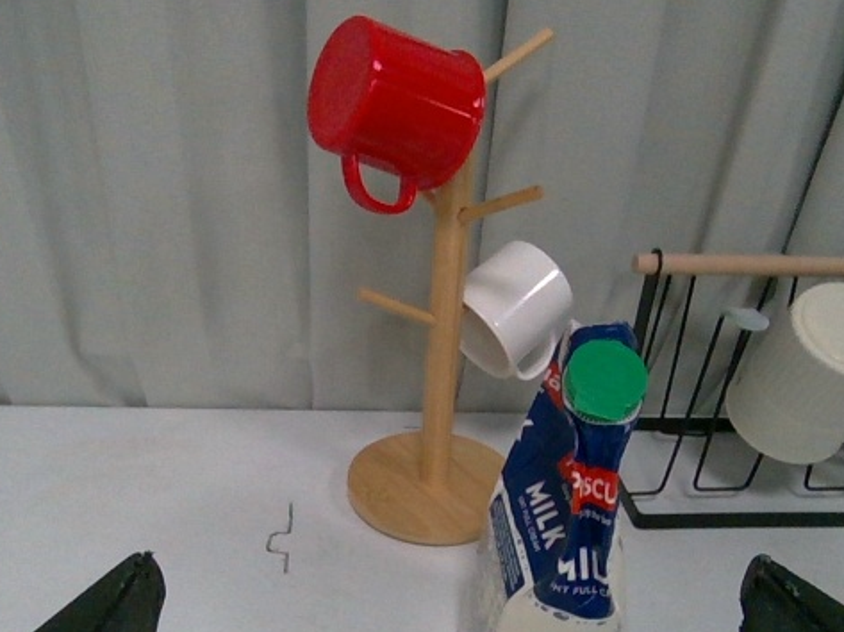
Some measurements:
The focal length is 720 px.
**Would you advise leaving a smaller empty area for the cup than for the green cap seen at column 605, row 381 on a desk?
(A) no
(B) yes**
(A)

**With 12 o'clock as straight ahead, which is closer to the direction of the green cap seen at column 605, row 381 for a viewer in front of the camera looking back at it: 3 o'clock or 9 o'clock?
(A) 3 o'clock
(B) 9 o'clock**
(B)

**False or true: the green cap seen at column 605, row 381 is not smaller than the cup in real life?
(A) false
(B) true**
(A)

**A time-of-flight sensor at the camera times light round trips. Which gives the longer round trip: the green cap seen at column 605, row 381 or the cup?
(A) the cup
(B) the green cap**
(A)

